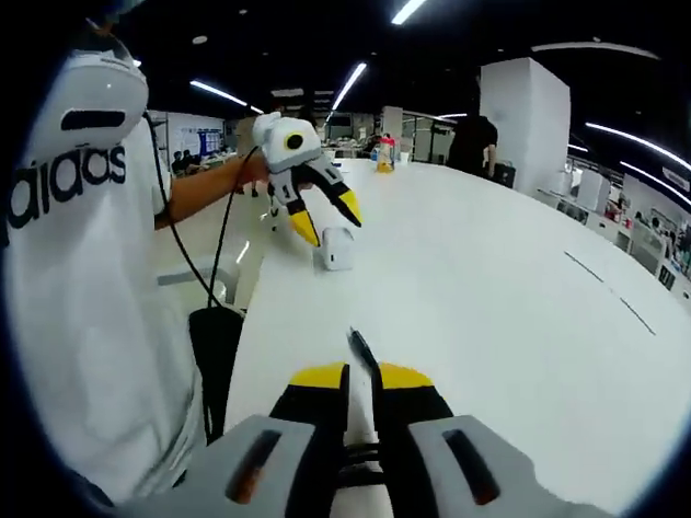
Work out how far point (317, 154) is from point (503, 115). In meters, please. Answer in a sentence.
Answer:
The Euclidean distance from point (317, 154) to point (503, 115) measures 3.372 meters.
What's the depth of point (542, 237) in this frame in meters? Answer in a sentence.
Answer:
The estimated depth of point (542, 237) from the camera is 0.411 meters.
I'd like the distance from the camera to point (519, 295). In meters, please. Answer in a sentence.
Answer:
From the look of it, point (519, 295) is 0.222 meters from the camera.
How much farther from the camera is point (347, 124) than point (317, 154) in meters? Answer in a sentence.
Answer:
How much farther point (347, 124) is than point (317, 154) from the camera: 5.839 meters.
What's the distance to point (532, 157) from the camera position in meters? Answer in a sentence.
Answer:
From the viewpoint of this photo, point (532, 157) is 1.959 meters away.
Is point (503, 115) set back farther from the camera than point (470, 386)?
Answer:
yes
